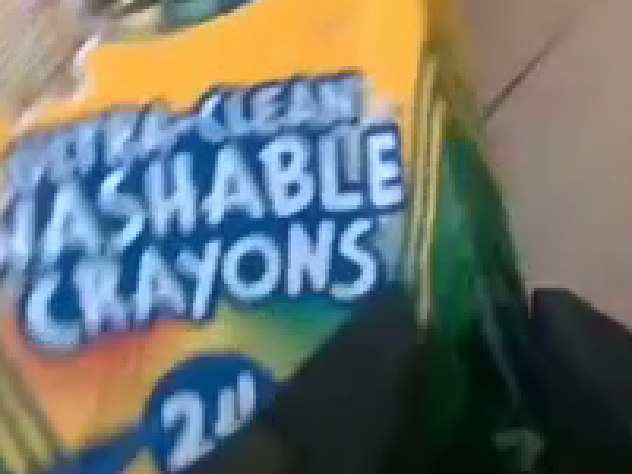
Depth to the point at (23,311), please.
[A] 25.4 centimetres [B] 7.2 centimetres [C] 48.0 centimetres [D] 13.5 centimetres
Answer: [D]
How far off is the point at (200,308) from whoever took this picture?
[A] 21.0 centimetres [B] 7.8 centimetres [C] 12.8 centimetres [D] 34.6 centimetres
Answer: [C]
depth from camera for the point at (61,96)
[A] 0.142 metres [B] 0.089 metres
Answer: [A]
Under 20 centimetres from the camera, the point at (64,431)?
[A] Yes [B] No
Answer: [A]
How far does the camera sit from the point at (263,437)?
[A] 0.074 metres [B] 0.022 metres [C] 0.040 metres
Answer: [A]
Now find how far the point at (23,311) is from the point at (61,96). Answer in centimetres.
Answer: 3.0 centimetres.
